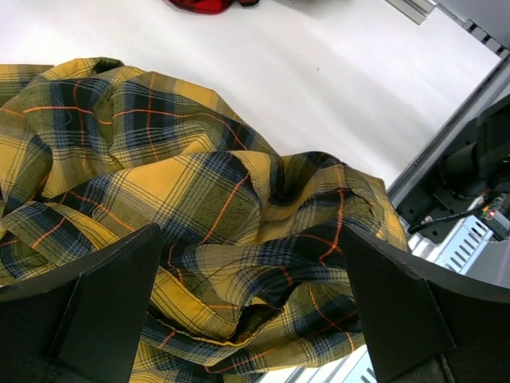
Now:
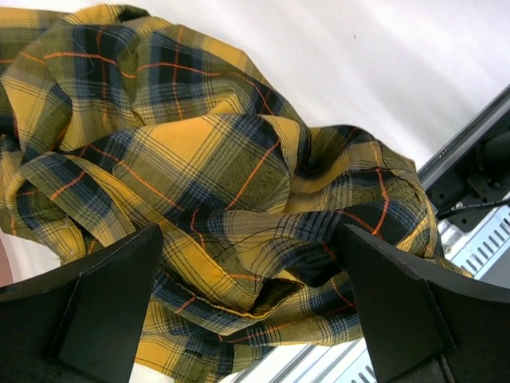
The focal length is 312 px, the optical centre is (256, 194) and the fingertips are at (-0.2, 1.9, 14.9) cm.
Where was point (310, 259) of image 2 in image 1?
[271, 285]
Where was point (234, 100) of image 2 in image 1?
[205, 139]
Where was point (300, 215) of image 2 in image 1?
[260, 244]
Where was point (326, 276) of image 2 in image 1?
[283, 301]
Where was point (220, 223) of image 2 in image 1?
[193, 258]
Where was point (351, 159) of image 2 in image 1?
[316, 183]
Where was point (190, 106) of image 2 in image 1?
[165, 147]
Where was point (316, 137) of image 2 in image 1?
[289, 165]
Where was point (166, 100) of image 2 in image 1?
[141, 144]
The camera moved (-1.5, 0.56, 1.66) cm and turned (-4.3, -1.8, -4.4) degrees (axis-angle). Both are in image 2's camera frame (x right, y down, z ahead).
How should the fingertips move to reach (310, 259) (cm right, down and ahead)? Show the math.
In image 1: (271, 285)
Lens distortion: small
Without the rotation = (271, 285) rotated by (4.3, 1.8, 4.4) degrees = (274, 261)
Disparity in x = 274 - 310 = -36 px
Pixels from centre = 274 - 256 = 18 px
Depth = (focal length × move right - pixels from centre × move ahead) / disparity = (312 × (-1.5) - 18 × 1.66) / (-36) = (-468 - 29.88) / (-36) = -497.88 / (-36) = 13.8 cm
Right of the camera = (x - centre x) × depth / focal length = (310 - 256) × 13.8 / 312 = 2.4 cm
Down from the camera = (y - centre y) × depth / focal length = (259 - 194) × 13.8 / 312 = 2.9 cm
From the fingertips = (right, down, depth) - fingertips = (2.4, 2.9, 13.8) - (-0.2, 1.9, 14.9) = (2.6, 1.0, -1.1) cm
Would closing now pinch that exact spot? maybe
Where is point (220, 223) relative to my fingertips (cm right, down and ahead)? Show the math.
In image 1: (193, 258)
Lens distortion: small
Without the rotation = (193, 258) rotated by (4.3, 1.8, 4.4) degrees = (200, 229)
Disparity in x = 200 - 220 = -20 px
Pixels from centre = 200 - 256 = -56 px
Depth = (focal length × move right - pixels from centre × move ahead) / disparity = (312 × (-1.5) - (-56) × 1.66) / (-20) = (-468 - (-92.96)) / (-20) = -375.04 / (-20) = 18.8 cm
Right of the camera = (x - centre x) × depth / focal length = (220 - 256) × 18.8 / 312 = -2.2 cm
Down from the camera = (y - centre y) × depth / focal length = (223 - 194) × 18.8 / 312 = 1.7 cm
From the fingertips = (right, down, depth) - fingertips = (-2.2, 1.7, 18.8) - (-0.2, 1.9, 14.9) = (-2.0, -0.2, 3.9) cm
Would closing now pinch that exact spot? no
